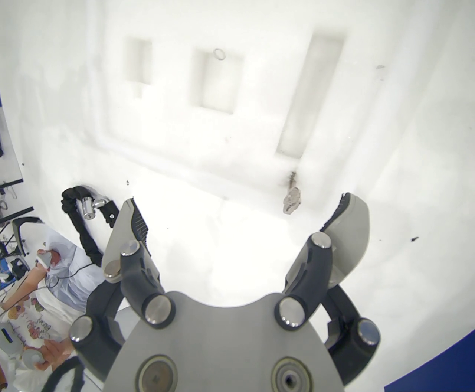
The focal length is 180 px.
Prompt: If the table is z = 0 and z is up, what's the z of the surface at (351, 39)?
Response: 0.029 m

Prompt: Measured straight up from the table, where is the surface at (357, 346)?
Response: 0.150 m

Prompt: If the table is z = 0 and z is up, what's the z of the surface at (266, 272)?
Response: 0.000 m

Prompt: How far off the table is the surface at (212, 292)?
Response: 0.000 m

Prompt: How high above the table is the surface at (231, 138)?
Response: 0.030 m

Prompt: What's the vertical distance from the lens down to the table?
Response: 0.197 m

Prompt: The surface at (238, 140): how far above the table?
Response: 0.030 m

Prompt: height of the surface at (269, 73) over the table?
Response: 0.028 m

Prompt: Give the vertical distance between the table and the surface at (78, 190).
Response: 0.017 m

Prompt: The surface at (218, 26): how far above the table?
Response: 0.028 m

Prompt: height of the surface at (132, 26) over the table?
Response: 0.029 m

